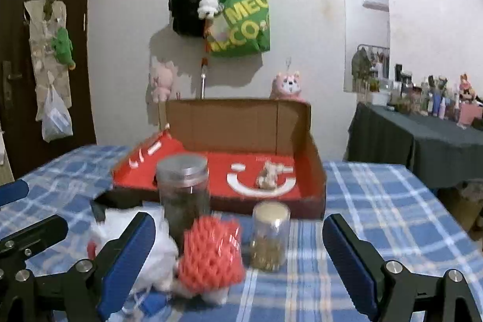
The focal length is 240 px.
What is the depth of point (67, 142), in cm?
135.0
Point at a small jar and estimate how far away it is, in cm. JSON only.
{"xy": [270, 240], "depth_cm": 24.2}
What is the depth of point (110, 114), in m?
1.591
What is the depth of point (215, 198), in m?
0.348
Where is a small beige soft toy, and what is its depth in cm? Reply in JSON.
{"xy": [268, 175], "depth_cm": 42.8}
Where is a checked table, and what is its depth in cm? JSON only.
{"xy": [377, 199], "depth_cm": 39.0}
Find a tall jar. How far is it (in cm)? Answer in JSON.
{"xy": [183, 193], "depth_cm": 23.8}
